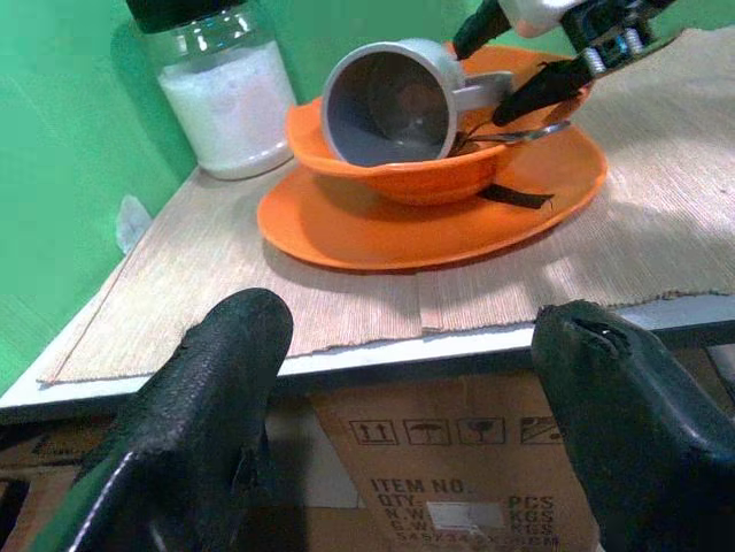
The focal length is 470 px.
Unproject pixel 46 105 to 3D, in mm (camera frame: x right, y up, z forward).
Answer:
(-229, 120, 318)

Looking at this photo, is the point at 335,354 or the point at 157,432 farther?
the point at 335,354

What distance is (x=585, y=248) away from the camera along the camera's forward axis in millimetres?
250

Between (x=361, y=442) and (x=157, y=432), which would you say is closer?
(x=157, y=432)

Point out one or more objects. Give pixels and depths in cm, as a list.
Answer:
- metal utensil [517, 135]: 24.7 cm

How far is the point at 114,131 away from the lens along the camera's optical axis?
37.2 cm

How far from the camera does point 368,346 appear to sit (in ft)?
0.79

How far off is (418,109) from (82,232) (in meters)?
0.26

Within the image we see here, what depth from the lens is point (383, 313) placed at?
252 mm

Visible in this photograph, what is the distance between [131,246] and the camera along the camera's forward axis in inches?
14.90

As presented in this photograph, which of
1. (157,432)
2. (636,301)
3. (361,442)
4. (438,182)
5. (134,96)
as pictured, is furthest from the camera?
(361,442)

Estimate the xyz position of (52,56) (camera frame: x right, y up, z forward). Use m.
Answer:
(-0.230, 0.157, 0.325)

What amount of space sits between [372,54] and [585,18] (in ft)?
0.38

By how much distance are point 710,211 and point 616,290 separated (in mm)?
82

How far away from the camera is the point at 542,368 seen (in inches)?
3.85

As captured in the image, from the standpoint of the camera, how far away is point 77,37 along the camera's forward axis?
1.132 ft

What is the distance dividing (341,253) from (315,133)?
90mm

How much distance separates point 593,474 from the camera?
0.08 m
